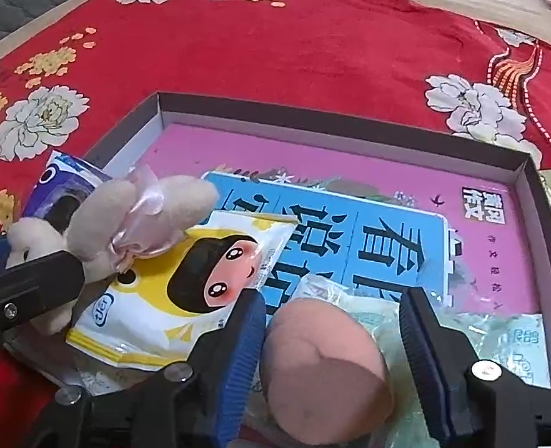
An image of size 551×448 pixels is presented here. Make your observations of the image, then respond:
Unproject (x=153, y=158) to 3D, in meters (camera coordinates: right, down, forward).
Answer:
(-0.093, -0.048, 0.279)

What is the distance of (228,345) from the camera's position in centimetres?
9.1

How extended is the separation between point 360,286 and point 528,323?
3.53 inches

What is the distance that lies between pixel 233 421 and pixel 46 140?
0.303 m

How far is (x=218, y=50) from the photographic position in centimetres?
37.8

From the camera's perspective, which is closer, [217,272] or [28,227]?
[28,227]

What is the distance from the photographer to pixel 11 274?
108 millimetres

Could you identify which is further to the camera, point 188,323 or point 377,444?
point 188,323

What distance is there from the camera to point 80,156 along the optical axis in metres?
0.276

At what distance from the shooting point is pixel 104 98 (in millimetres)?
326

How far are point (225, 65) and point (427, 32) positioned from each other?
0.255m

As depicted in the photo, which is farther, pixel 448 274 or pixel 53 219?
pixel 448 274

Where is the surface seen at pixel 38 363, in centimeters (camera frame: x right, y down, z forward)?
(-11.0, 6.4, 14.2)

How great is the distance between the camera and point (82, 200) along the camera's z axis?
19.5cm

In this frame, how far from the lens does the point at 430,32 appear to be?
1.332 ft

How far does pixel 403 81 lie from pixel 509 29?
26.7cm

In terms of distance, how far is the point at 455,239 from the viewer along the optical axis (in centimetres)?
21.8
